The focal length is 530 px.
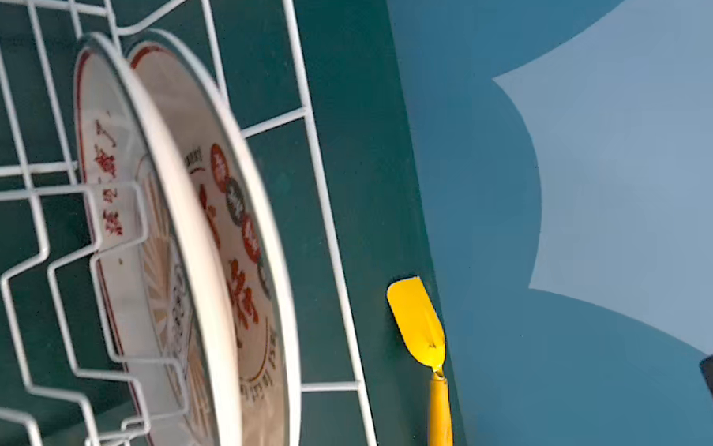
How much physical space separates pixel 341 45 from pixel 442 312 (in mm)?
307

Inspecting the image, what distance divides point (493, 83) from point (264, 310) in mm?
534

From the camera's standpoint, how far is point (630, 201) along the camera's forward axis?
23.67 inches

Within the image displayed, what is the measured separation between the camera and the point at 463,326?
68.7cm

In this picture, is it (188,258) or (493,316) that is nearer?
(188,258)

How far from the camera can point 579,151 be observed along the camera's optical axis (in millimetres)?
613

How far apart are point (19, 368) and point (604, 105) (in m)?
0.559

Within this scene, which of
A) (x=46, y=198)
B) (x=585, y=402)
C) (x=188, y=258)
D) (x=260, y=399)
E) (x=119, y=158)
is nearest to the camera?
(x=188, y=258)

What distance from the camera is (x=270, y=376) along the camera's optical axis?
15.1 cm

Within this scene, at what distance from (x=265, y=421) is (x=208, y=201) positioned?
0.213ft

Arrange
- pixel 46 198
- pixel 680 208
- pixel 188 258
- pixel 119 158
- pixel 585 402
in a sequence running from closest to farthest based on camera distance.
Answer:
1. pixel 188 258
2. pixel 119 158
3. pixel 46 198
4. pixel 680 208
5. pixel 585 402

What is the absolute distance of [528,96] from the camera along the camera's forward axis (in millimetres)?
624

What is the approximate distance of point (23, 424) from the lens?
0.232 metres

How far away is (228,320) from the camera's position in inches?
5.38

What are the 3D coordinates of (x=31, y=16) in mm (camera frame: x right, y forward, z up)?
(-174, 266, 105)

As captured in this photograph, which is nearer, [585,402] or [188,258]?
[188,258]

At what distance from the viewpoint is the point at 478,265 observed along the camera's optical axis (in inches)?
26.37

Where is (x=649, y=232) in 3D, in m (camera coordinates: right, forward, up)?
(0.260, 0.599, -0.016)

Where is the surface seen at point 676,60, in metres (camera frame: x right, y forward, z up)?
(0.257, 0.574, 0.122)

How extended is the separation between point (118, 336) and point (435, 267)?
47.1cm

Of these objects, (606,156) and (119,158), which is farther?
(606,156)

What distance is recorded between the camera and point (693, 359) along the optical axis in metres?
0.597

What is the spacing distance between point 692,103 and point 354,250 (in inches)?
12.08
